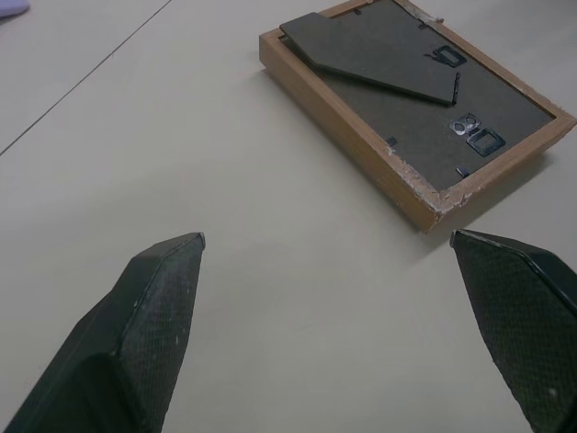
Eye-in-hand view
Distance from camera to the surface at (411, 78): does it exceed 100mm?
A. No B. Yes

B

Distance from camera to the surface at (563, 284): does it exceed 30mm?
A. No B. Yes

B

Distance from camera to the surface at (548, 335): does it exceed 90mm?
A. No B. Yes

A

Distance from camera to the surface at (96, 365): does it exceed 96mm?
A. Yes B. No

B

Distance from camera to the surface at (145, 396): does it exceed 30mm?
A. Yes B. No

A

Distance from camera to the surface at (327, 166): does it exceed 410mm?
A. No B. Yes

A

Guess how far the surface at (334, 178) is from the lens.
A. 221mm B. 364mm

A

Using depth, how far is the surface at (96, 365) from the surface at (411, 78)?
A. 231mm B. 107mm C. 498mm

A

